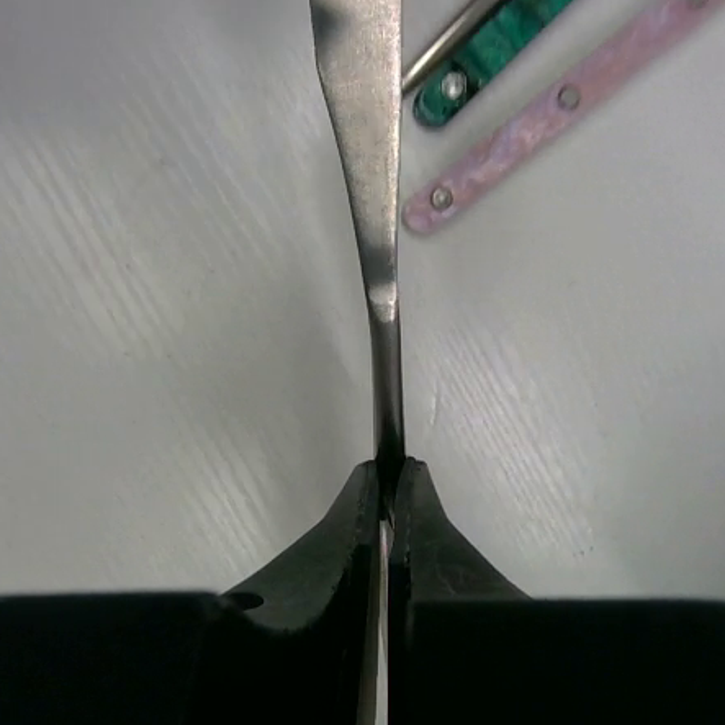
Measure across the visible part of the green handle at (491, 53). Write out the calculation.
True size ≈ 1.3 cm
Edges: (471, 33), (504, 67)
Size in pixels = √((504 − 471)² + (67 − 33)²) = 47 px
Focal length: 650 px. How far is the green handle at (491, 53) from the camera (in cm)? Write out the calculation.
Distance = focal length × true size / size in pixels = 650 × 1.3 / 47 = 18.0 cm
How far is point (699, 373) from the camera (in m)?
0.205
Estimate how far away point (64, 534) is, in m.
0.193
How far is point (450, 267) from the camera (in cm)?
19.0
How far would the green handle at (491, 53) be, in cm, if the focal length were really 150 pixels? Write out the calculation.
Distance = focal length × true size / size in pixels = 150 × 1.3 / 47 = 4.1 cm
